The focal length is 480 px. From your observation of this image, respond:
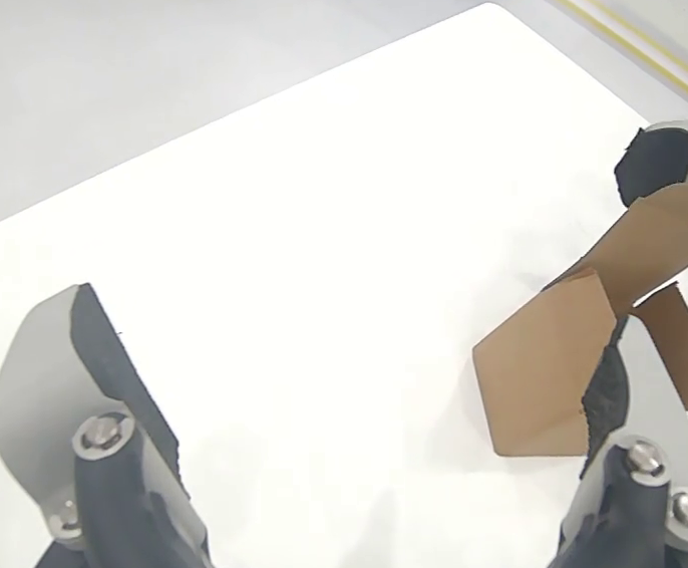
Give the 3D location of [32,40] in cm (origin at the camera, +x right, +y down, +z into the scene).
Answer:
(-82.2, -64.2, 129.5)

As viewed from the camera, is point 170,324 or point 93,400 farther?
point 170,324

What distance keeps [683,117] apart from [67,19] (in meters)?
2.692

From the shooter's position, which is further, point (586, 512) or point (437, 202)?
point (437, 202)

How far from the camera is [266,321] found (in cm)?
31.1

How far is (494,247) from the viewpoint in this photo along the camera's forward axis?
16.64 inches

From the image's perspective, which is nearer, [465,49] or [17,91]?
[465,49]

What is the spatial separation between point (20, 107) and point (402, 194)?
3.755 feet

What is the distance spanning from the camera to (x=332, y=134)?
43.6 cm

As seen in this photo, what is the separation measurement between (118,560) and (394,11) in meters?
2.259

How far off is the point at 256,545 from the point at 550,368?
0.192 metres

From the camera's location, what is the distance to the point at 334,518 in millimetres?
253

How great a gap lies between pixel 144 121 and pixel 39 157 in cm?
26.3

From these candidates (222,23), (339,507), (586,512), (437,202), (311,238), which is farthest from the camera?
(222,23)

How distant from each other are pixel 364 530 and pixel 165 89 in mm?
1358

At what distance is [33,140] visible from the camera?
111.1cm

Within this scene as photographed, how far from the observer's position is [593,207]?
1.671 feet

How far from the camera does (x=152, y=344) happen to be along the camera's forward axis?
0.912ft

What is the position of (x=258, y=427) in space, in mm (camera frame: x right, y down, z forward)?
(-48, 80, 269)

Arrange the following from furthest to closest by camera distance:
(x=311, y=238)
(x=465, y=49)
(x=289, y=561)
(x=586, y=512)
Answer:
(x=465, y=49), (x=311, y=238), (x=289, y=561), (x=586, y=512)

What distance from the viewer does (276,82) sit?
1.490 metres

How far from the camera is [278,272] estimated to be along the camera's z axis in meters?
0.335

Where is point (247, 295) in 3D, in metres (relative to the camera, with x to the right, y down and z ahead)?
(-0.063, 0.008, 0.316)
